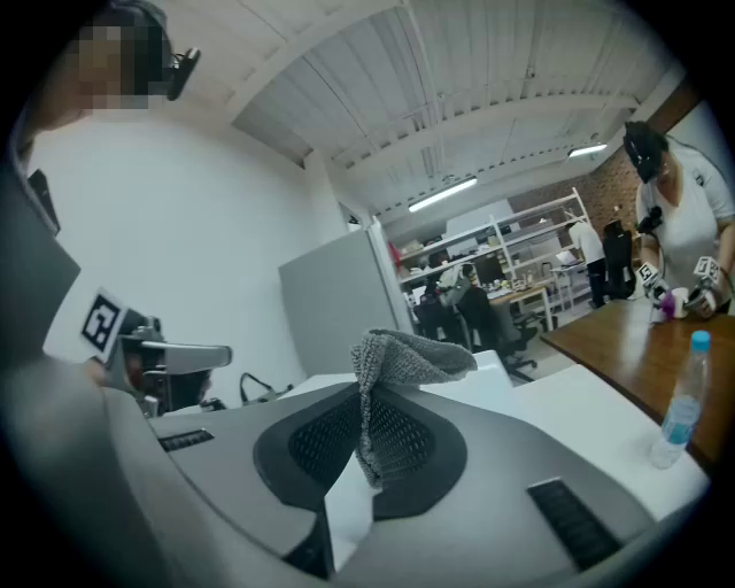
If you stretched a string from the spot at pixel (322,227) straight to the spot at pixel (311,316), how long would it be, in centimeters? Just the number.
117.3
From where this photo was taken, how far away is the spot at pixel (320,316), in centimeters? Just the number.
93.3
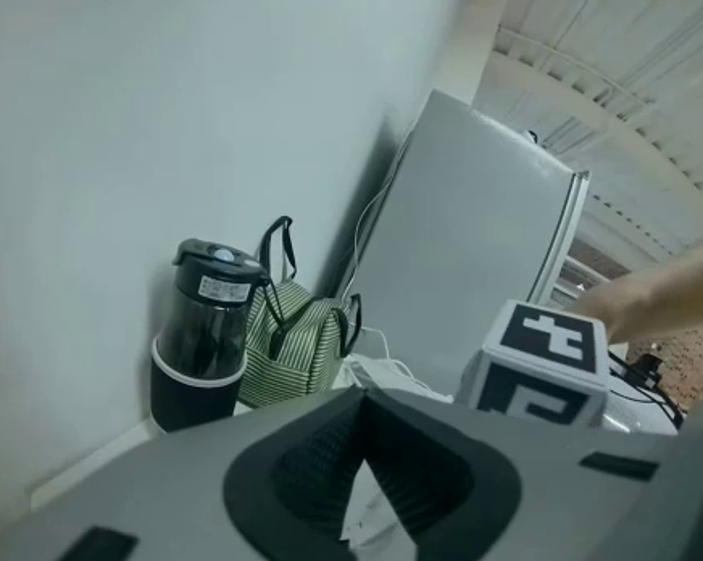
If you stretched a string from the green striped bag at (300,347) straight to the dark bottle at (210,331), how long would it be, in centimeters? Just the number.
20.3
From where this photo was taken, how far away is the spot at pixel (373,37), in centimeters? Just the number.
39.6
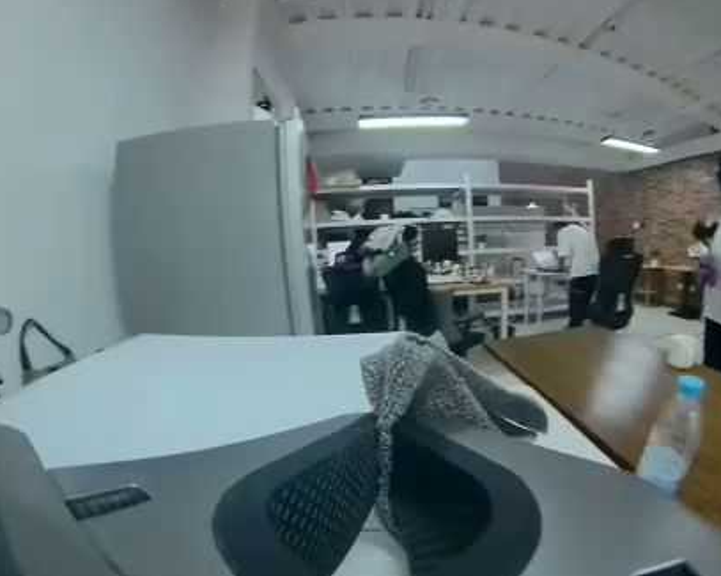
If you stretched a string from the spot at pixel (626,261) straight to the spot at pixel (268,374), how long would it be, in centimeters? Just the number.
318.7
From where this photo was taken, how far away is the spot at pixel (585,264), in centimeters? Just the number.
264.3
